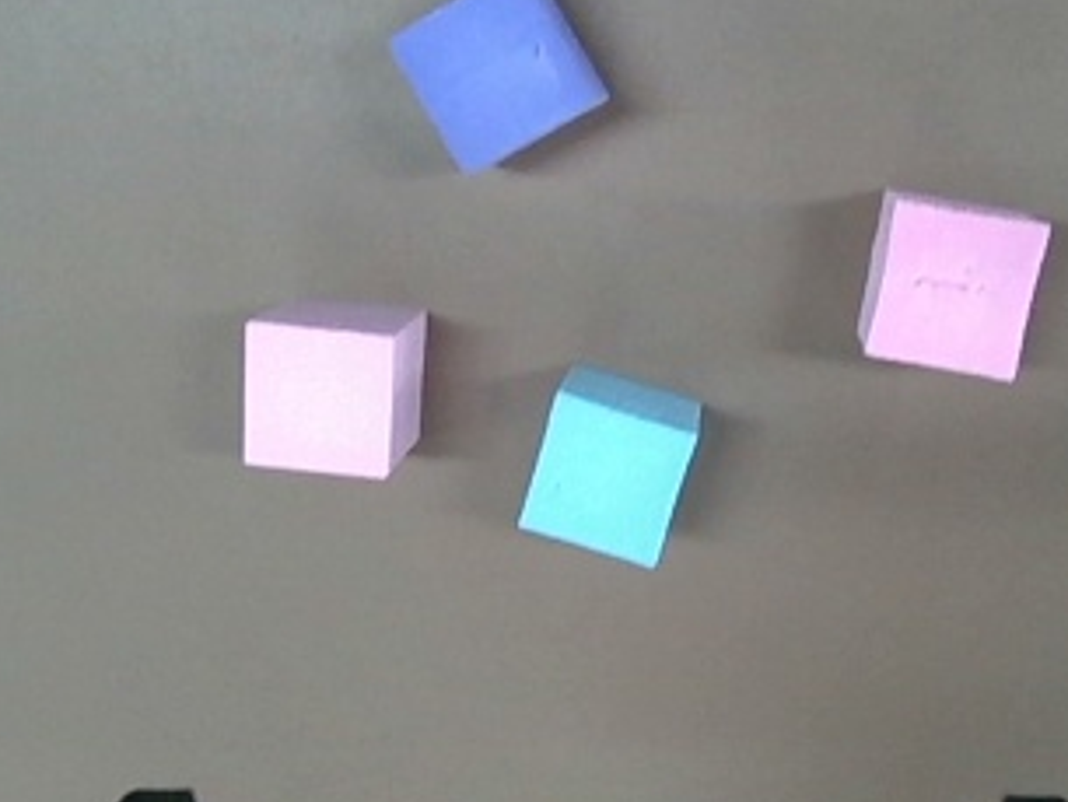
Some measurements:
Question: Ignore everything else; how wide is the loose block at (954,281) in cm?
Answer: 7

Question: If I'm looking through this camera, how far away is the loose block at (954,281) in cm?
Answer: 53

